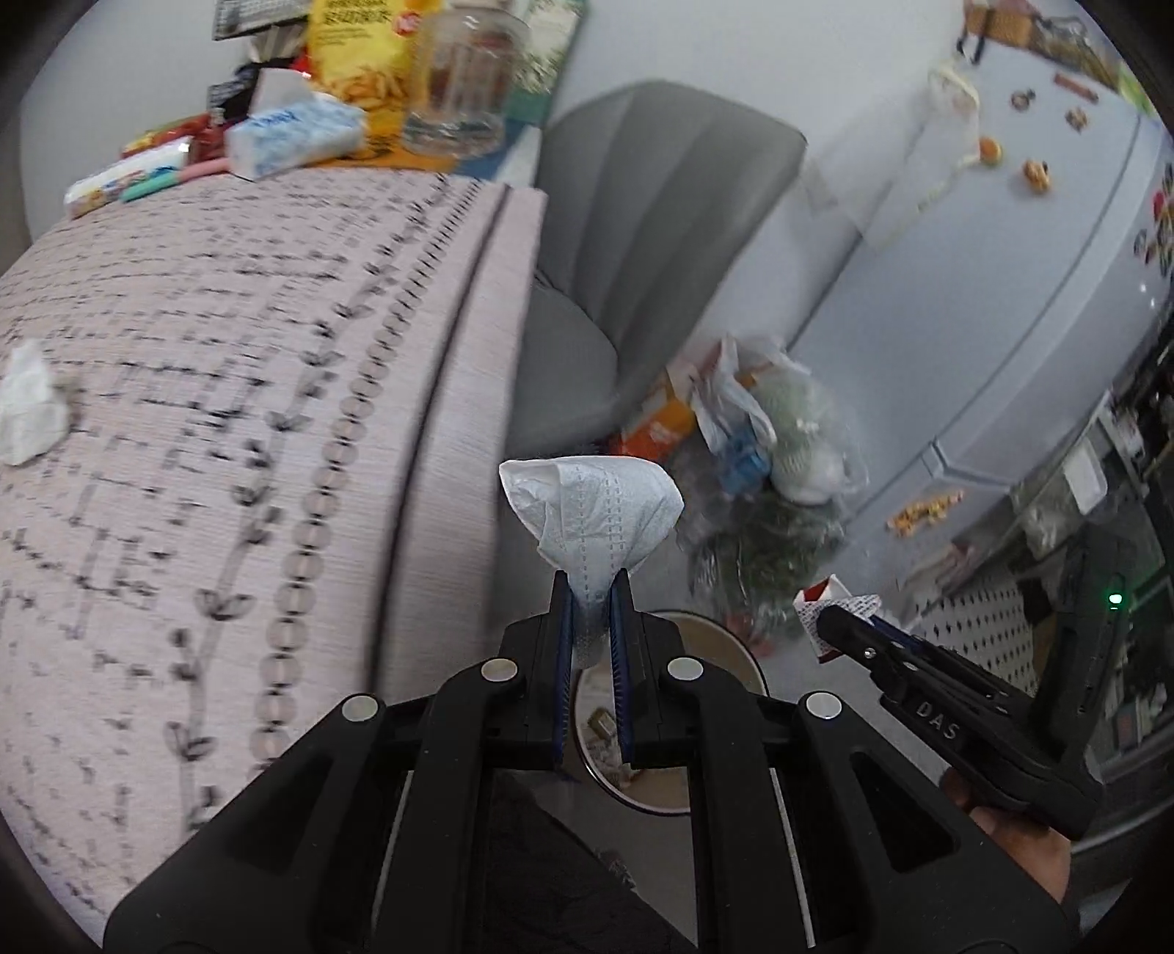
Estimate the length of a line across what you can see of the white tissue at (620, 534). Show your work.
Real span ≈ 4.2 cm
Opposite edges: (550, 563), (681, 510)
Span in pixels = √((681 - 550)² + (563 - 510)²) = 141 px
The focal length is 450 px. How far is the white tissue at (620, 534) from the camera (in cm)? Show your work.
Depth = focal length × real span / span in pixels = 450 × 4.2 / 141 = 13.4 cm
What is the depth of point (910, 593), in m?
1.203
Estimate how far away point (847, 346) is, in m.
0.877
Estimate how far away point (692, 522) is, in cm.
105.0
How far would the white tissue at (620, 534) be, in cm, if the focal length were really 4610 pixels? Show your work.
Depth = focal length × real span / span in pixels = 4610 × 4.2 / 141 = 137.3 cm
